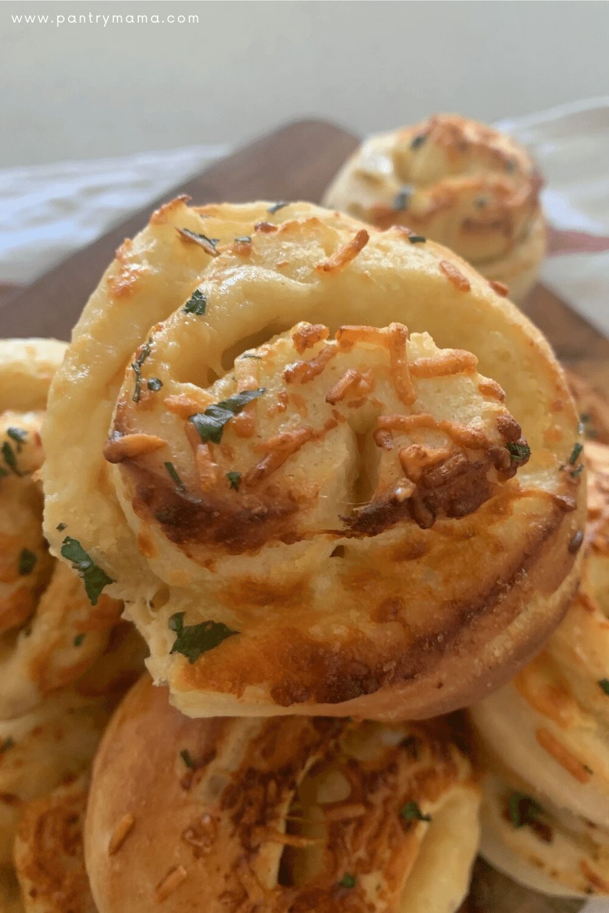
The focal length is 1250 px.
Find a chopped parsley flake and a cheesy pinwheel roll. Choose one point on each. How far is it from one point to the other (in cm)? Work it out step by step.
Chopped parsley flake: pixel (222, 414), depth ≈ 18.1 cm
Cheesy pinwheel roll: pixel (314, 467), depth ≈ 18.1 cm
Gap across the image ≈ 1.5 cm
Depth gap = 18.1 − 18.1 = 0.0 cm
Distance = √(gap across the image² + depth gap²) = √(1.5² + 0.0²) = 1.5 cm
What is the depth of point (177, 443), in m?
0.181
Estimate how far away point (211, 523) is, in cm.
18.1
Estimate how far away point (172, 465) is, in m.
0.180
